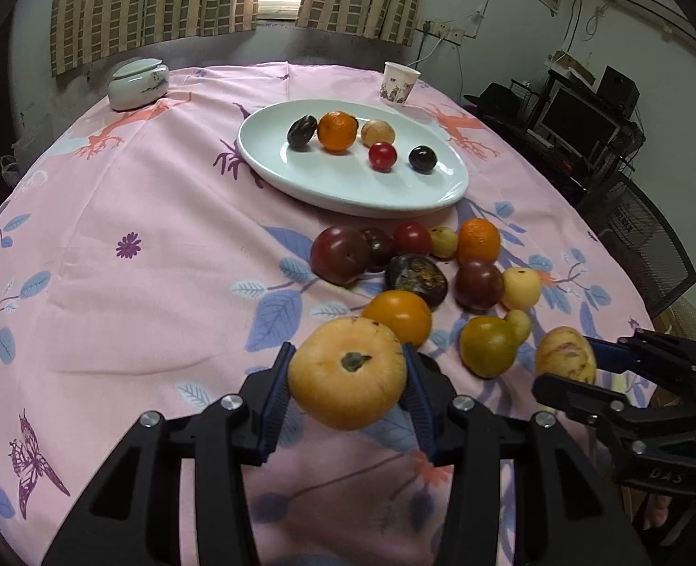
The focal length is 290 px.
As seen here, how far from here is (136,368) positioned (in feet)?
0.426

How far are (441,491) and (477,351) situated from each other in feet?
0.282

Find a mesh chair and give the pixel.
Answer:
(644, 250)

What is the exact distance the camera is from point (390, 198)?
0.868ft

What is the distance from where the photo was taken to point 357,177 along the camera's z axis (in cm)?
27.7

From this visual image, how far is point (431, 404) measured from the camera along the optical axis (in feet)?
0.264

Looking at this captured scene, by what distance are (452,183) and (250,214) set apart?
0.702 ft

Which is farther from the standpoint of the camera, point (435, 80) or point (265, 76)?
point (435, 80)

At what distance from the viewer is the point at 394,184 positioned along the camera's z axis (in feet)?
0.929

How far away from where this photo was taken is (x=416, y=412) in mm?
89

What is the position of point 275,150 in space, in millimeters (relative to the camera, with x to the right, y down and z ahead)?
(-79, -143, 279)

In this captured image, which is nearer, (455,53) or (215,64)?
(215,64)

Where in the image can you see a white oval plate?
(328, 185)

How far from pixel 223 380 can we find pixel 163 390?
0.126ft

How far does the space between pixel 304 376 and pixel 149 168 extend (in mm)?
295

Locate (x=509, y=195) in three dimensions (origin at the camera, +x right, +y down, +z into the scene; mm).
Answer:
(220, -117, 331)

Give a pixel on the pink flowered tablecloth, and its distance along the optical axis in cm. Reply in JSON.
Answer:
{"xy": [129, 278], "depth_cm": 16.4}

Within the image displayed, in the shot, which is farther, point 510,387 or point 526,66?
point 526,66

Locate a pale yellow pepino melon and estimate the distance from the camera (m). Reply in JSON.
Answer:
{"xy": [565, 354], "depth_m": 0.109}

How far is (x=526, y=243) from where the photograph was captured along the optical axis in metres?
0.280

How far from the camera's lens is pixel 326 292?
18.6cm
